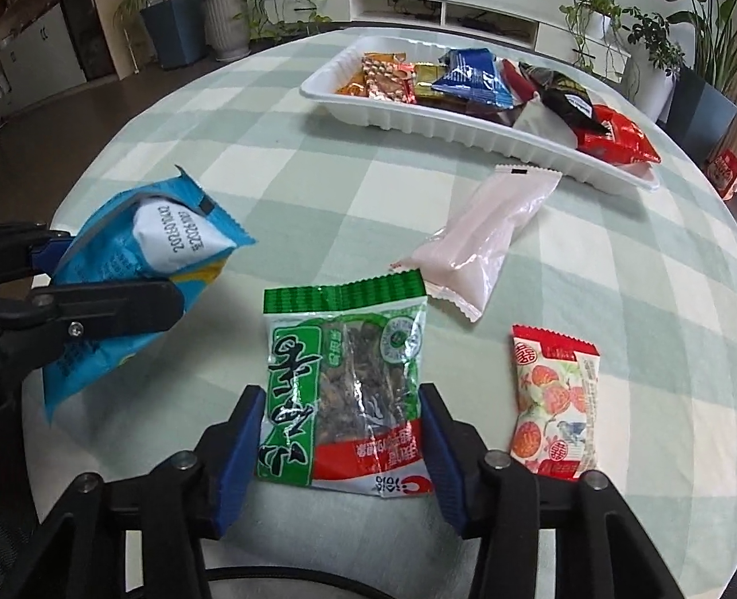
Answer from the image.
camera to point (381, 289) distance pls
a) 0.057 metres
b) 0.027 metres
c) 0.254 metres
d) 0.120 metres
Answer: d
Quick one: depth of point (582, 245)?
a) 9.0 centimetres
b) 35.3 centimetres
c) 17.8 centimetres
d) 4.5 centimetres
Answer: c
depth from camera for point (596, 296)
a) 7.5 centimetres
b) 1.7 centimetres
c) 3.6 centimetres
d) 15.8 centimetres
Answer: d
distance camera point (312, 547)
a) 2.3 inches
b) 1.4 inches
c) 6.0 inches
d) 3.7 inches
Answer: d
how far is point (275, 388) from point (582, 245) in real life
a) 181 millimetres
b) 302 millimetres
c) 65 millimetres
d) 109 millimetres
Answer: a
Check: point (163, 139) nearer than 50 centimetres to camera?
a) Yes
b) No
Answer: a
